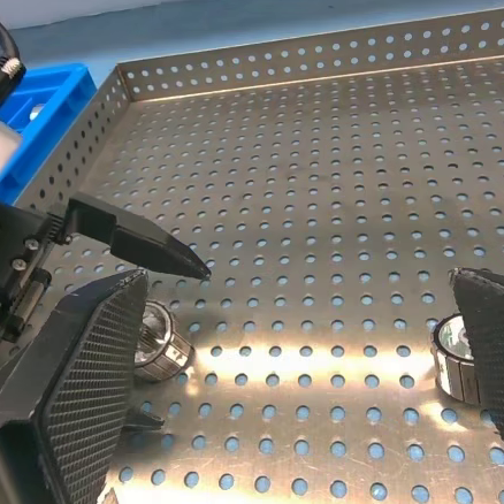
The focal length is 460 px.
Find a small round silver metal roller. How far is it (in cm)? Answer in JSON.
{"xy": [165, 352], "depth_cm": 22.0}
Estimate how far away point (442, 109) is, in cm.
34.7
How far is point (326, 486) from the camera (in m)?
0.18
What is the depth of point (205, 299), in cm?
25.7
